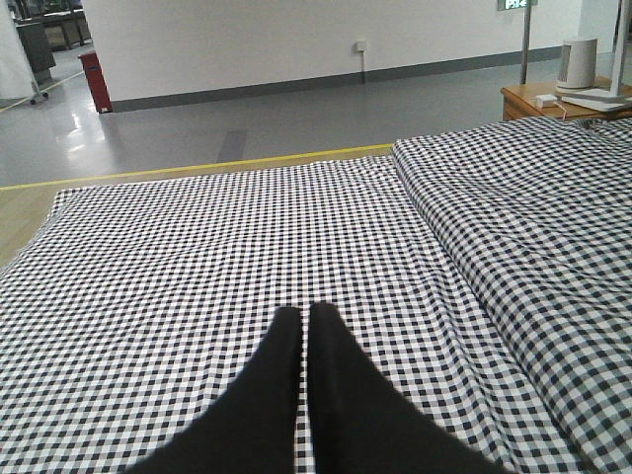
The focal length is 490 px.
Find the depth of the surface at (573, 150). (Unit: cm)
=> 110.2 cm.
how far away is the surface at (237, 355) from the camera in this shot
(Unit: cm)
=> 77.6 cm.
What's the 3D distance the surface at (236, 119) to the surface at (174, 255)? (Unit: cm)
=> 297.3 cm.
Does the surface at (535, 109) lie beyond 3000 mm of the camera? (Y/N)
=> N.
